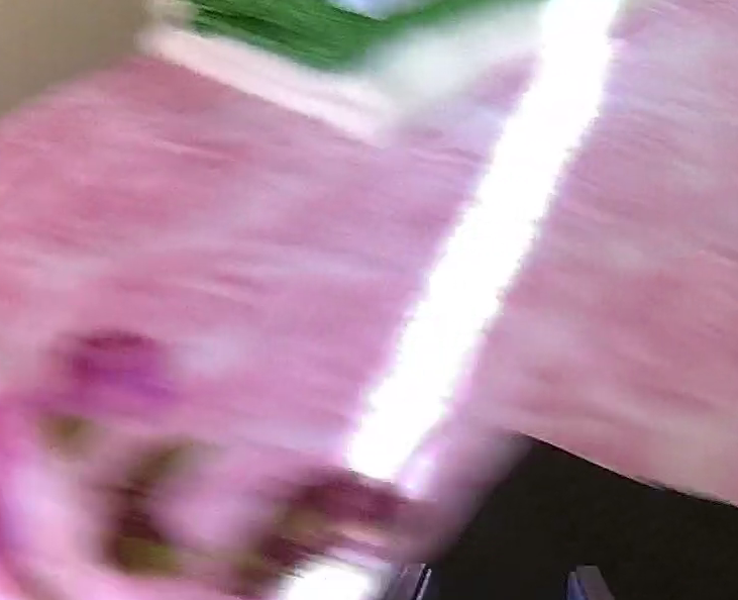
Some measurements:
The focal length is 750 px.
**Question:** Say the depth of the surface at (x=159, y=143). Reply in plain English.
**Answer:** 0.404 meters, roughly.

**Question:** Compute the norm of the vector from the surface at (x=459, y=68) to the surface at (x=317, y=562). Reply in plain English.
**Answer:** About 0.301 meters, straight-line.

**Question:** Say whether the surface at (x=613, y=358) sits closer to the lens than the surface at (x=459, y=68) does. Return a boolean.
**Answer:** True

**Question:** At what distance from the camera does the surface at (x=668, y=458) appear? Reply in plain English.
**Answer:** It's about 0.238 meters away.

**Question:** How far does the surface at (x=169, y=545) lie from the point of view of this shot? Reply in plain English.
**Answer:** It's roughly 0.227 meters from the lens.

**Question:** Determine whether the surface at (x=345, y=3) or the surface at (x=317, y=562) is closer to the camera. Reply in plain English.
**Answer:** The surface at (x=317, y=562), I think.

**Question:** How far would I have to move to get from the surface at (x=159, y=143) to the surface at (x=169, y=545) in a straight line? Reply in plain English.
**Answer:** Approximately 0.247 meters.

